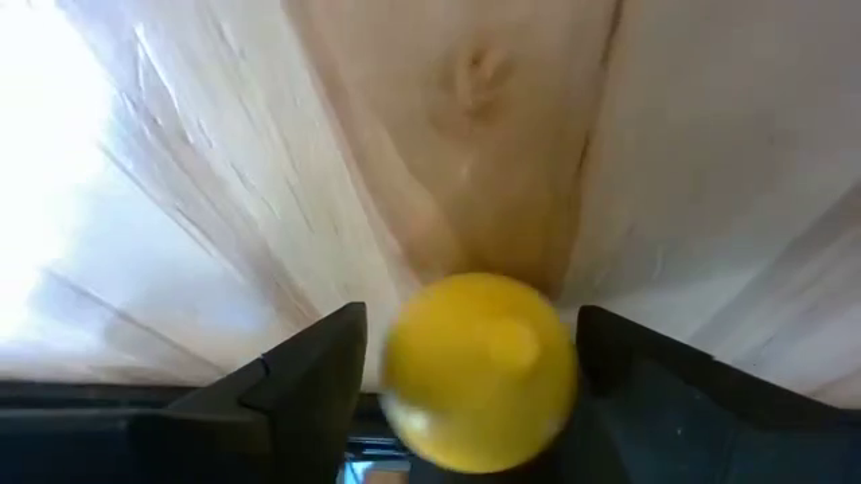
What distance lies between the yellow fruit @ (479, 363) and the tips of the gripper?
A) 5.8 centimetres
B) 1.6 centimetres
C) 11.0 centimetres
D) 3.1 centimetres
D) 3.1 centimetres
